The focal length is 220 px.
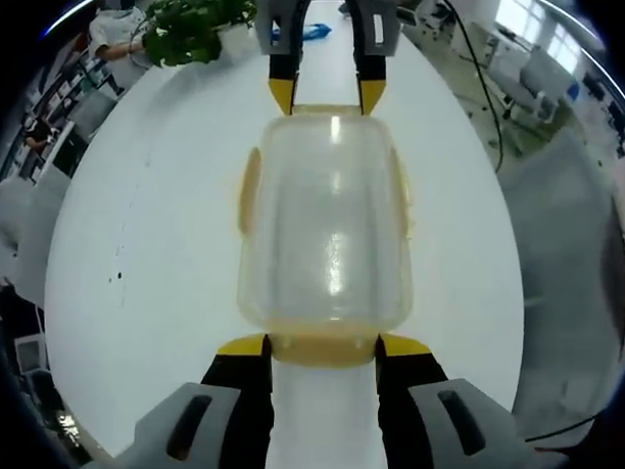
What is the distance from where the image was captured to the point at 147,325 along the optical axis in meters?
0.21

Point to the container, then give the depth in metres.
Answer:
(325, 234), 0.196 metres

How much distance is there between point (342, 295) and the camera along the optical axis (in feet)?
0.60

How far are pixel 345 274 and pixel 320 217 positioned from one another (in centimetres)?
5.7

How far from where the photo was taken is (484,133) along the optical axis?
4.493 feet

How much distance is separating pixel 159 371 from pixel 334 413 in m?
0.22

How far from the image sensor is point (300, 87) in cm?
33.4

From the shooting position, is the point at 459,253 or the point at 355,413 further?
the point at 459,253

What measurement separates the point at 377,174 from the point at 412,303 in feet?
0.46

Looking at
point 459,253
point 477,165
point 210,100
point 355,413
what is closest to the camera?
point 355,413

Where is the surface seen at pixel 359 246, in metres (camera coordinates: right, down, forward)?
(0.043, 0.011, 0.192)

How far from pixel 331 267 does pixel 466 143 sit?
303 mm

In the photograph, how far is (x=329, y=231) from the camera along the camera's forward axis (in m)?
0.20

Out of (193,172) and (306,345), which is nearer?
(306,345)

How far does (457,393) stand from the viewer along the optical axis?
0.147 ft

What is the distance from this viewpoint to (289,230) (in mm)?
199

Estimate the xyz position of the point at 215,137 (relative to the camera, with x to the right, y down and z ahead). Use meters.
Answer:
(-0.158, -0.157, 0.304)

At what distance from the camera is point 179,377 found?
182 millimetres
